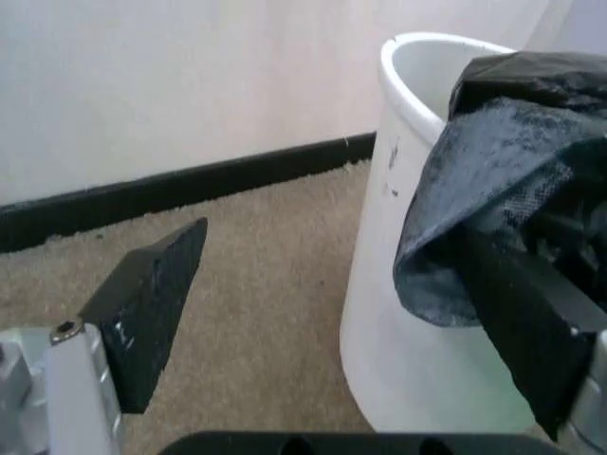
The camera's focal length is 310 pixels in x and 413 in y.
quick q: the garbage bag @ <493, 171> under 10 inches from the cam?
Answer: Yes
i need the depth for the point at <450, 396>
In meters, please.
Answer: 0.255
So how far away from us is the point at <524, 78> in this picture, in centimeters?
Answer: 13.0
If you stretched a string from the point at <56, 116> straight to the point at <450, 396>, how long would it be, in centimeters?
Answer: 49.3
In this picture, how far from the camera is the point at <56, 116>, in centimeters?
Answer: 37.4
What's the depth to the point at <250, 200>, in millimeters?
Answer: 557
